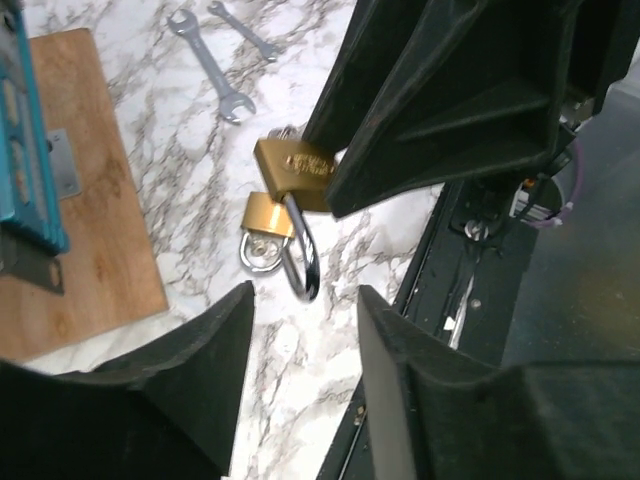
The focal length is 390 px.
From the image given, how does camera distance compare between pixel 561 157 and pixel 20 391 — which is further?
pixel 561 157

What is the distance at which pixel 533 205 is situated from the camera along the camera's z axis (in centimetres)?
52.1

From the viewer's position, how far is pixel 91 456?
0.207 feet

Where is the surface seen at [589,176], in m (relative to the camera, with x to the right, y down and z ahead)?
(0.385, -0.098, 0.558)

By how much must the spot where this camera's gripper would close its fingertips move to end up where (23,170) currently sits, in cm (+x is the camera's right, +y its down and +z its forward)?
(-12.1, -5.0, 1.6)

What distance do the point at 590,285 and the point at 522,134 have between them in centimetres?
46.0

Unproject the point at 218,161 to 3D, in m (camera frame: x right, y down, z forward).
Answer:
(-0.137, -0.110, 0.515)

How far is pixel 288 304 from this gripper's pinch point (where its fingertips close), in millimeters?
313

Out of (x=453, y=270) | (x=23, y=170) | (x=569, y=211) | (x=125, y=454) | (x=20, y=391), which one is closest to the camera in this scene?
(x=20, y=391)

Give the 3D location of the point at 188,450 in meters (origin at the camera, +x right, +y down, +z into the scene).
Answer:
(-0.035, 0.054, 0.102)

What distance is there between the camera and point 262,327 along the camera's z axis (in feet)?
1.46

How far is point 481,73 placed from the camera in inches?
4.67

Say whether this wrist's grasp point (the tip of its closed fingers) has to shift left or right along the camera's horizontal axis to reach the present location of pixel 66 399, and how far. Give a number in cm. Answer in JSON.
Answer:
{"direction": "left", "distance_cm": 3.0}

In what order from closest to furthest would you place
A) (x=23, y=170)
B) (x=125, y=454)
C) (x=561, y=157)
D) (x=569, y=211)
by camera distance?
(x=125, y=454)
(x=23, y=170)
(x=561, y=157)
(x=569, y=211)

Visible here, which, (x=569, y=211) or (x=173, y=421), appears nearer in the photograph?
(x=173, y=421)

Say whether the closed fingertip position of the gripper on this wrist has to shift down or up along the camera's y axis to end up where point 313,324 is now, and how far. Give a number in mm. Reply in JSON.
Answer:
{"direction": "down", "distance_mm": 73}

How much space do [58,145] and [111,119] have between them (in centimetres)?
7.1

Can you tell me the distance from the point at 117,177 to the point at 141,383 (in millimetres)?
478

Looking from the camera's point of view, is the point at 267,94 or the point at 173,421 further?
the point at 267,94

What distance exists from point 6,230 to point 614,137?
0.73m

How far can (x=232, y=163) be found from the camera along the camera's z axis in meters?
0.52

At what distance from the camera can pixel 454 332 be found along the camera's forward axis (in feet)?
0.32

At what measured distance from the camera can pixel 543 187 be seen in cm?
53.3

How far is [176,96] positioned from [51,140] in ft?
0.55

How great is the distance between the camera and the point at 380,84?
156mm

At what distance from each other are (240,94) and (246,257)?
24.3 centimetres

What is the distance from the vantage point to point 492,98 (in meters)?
0.12
